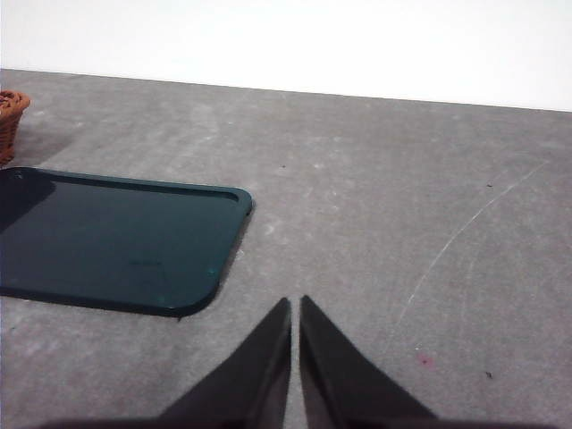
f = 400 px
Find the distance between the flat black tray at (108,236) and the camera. Estimated at 34 centimeters.
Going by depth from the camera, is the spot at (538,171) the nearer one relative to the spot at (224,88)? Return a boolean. True
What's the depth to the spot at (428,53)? Around 64 centimeters.
